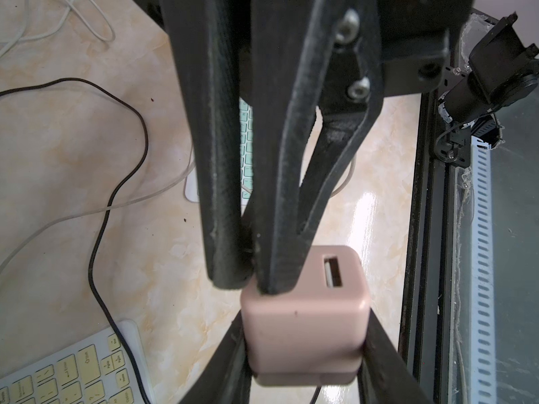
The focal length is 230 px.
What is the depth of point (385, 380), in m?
0.061
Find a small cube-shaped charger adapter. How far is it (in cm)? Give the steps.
Position in the image: (306, 326)
Edge pixels: (242, 318), (368, 313)
Span in the image = sqrt((368 - 242)^2 + (318 - 313)^2) = 126 px
Actual span: about 3.8 cm
Distance from the camera = focal length * actual span / span in the image = 230 * 3.8 / 126 = 6.9 cm
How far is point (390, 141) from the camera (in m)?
0.373
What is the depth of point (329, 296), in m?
0.066
